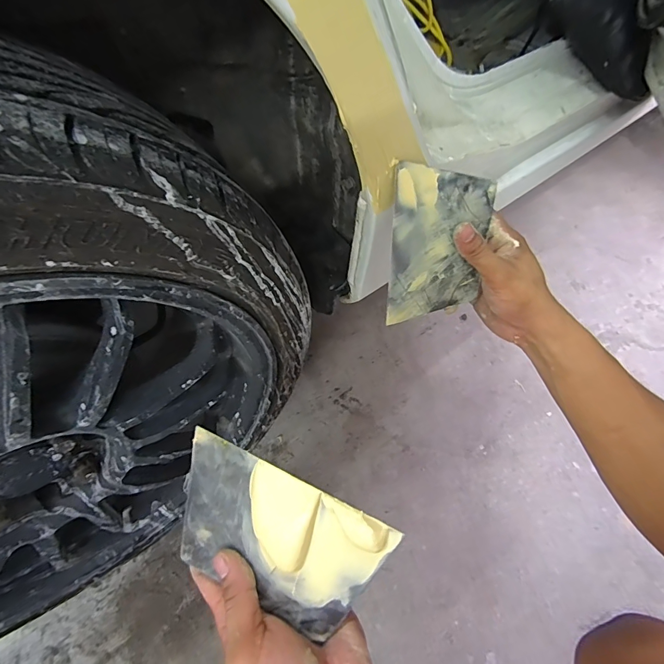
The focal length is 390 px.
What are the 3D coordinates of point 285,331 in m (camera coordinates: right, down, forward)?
(-0.046, 0.000, 0.392)

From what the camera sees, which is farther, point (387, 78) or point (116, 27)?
point (116, 27)

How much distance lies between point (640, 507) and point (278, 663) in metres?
0.313

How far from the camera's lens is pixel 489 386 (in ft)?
2.442

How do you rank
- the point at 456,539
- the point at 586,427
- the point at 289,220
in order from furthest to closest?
the point at 456,539
the point at 289,220
the point at 586,427

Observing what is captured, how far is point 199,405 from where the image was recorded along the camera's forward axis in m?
0.404

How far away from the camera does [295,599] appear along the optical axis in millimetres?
255

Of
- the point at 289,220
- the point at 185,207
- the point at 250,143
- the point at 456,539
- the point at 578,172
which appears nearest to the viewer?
the point at 185,207

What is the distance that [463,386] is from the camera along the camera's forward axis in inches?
29.22

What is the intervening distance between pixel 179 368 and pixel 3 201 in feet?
0.686

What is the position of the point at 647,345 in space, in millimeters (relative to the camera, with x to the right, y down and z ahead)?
(653, 29, 814)

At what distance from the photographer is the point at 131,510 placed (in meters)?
0.520

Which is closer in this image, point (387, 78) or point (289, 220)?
point (387, 78)

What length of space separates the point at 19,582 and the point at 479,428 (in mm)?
680

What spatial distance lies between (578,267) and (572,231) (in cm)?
12.7

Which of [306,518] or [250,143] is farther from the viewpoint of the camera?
[250,143]

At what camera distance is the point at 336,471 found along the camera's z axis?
2.110ft

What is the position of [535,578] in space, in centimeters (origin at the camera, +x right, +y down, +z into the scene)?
(29.9, 36.4, 57.9)

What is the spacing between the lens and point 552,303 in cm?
35.8

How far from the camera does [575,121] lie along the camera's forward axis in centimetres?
60.0

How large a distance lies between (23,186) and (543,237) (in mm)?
1056

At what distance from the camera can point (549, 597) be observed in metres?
0.567

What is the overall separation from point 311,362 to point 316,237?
0.939 feet
